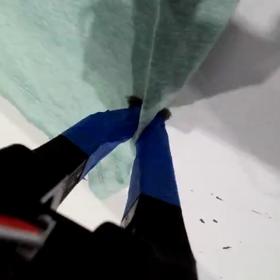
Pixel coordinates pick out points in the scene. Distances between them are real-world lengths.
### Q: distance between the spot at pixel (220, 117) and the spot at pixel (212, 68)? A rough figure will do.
It's about 3 centimeters.

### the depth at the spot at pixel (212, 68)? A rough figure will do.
Roughly 13 centimeters.

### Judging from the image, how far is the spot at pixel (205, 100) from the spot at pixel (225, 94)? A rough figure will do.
1 centimeter

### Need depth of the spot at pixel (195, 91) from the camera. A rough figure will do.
Estimated at 14 centimeters.

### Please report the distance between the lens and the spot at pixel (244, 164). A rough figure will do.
It's about 15 centimeters away.

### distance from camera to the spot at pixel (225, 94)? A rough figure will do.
Maybe 13 centimeters.

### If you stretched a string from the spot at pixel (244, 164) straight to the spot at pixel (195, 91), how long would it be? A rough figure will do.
Around 5 centimeters.

